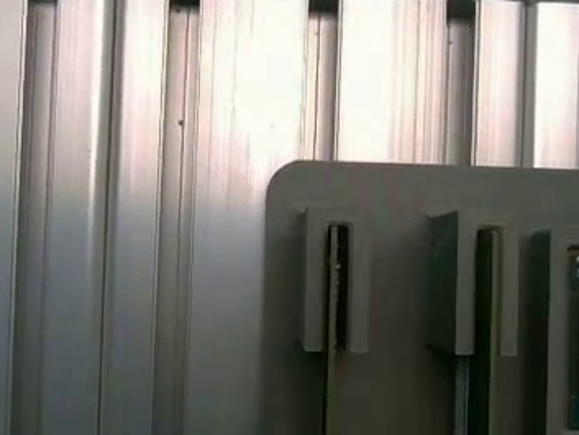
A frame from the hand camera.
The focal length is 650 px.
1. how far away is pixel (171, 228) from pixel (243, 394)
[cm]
5.1 centimetres
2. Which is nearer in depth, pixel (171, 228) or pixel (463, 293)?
pixel (463, 293)
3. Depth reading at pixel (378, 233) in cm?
17.8 centimetres
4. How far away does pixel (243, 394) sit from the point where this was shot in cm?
17.6 centimetres
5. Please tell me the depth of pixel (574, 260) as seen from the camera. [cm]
17.0 centimetres
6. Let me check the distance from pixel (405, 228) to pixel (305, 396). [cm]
5.3 centimetres
